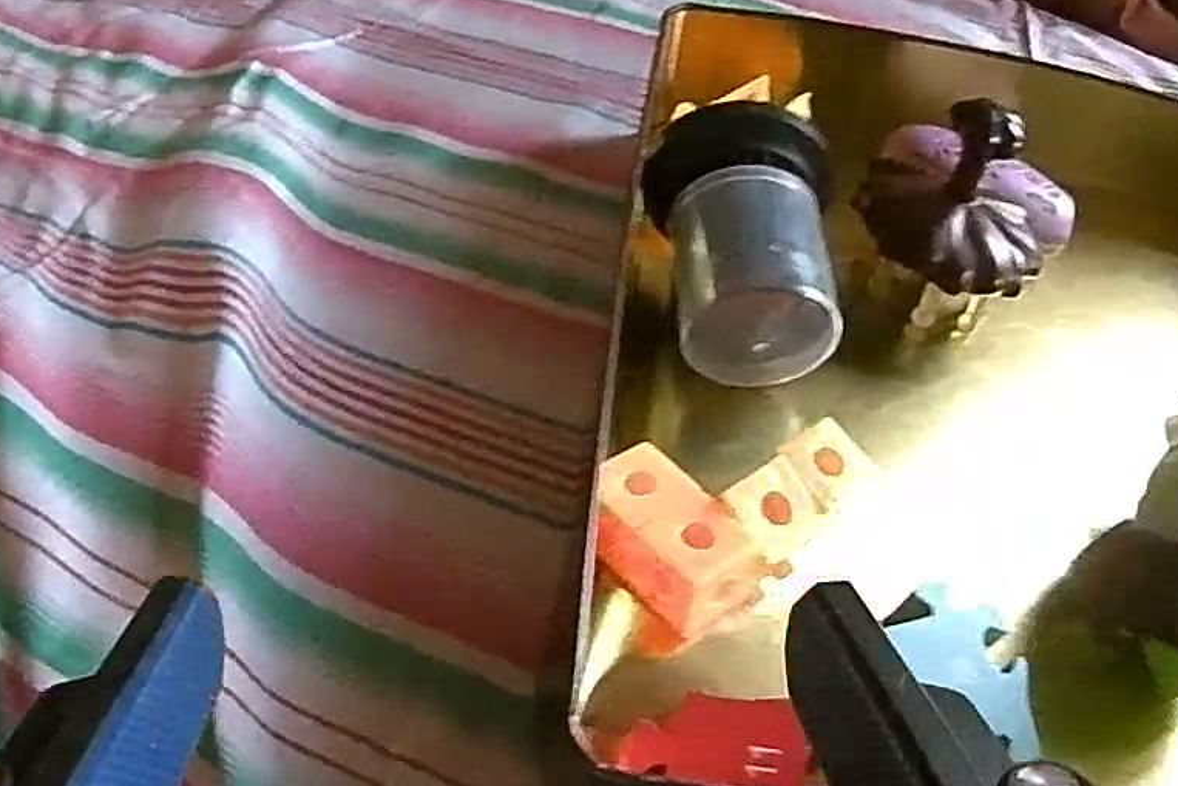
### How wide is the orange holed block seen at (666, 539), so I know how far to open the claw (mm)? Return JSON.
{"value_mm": 27}

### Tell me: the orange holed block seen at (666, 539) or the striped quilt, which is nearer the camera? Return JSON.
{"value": "orange holed block"}

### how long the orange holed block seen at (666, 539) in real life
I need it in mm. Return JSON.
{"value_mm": 44}

